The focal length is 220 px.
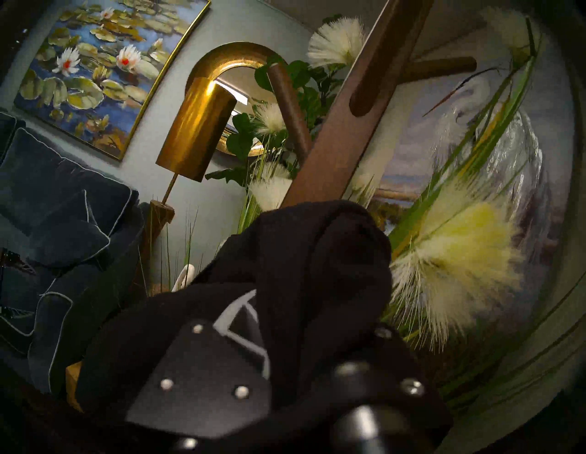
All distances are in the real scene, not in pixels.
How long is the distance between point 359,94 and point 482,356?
52.4 centimetres

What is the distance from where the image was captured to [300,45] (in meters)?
1.42

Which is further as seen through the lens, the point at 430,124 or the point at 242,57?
the point at 242,57

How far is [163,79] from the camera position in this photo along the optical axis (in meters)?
1.26

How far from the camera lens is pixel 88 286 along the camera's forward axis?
2.324ft

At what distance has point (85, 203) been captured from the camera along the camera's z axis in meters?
0.94

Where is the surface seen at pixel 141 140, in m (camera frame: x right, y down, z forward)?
(-0.947, -0.544, 1.315)

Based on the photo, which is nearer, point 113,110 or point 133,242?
point 133,242

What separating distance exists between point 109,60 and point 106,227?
3.583ft

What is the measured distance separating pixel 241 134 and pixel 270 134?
29.2 centimetres

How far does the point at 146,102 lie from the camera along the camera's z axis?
1.25m

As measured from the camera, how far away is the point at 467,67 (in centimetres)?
24.9

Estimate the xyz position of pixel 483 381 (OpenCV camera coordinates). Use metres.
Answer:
(0.368, 0.297, 0.320)

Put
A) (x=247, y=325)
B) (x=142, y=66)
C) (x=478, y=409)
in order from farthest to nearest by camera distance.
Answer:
(x=142, y=66) → (x=478, y=409) → (x=247, y=325)

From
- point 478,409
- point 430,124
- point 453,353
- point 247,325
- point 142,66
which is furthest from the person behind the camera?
point 142,66

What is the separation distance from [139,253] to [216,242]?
581mm

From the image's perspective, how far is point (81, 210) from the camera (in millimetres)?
919

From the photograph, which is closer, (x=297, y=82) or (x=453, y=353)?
(x=453, y=353)

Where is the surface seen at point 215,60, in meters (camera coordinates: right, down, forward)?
(-0.465, -1.051, 1.282)

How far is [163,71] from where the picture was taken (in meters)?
1.23

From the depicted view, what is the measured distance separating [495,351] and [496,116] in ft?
1.38

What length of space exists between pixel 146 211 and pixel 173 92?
77.5 centimetres

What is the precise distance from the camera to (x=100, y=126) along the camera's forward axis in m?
1.21
